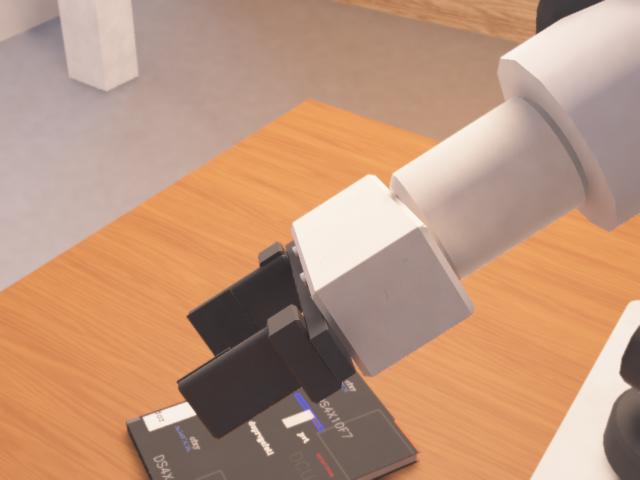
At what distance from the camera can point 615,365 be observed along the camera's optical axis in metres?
0.792

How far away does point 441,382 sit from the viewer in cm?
76.8

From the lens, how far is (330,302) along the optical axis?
0.243m

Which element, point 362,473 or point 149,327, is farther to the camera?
point 149,327

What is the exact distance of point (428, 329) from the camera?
248 mm

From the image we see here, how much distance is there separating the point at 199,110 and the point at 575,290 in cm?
201.7

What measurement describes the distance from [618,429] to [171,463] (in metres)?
0.352

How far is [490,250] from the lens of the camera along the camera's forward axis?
10.77 inches

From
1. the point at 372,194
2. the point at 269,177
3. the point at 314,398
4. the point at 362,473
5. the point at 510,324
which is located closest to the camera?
the point at 314,398

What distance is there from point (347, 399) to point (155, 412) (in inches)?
6.30

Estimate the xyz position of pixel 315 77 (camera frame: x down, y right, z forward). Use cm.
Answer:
(-55.7, -1.5, 296.3)

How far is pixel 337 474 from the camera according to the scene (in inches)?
26.22

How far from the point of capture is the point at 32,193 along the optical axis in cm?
231.4

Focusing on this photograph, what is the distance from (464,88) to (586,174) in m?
2.733

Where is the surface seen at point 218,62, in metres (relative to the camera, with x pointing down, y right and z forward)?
(-0.624, -0.357, 3.040)

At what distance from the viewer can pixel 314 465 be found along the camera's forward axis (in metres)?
0.673

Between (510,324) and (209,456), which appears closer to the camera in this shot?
(209,456)

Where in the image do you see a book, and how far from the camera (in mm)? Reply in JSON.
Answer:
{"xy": [279, 441], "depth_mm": 691}
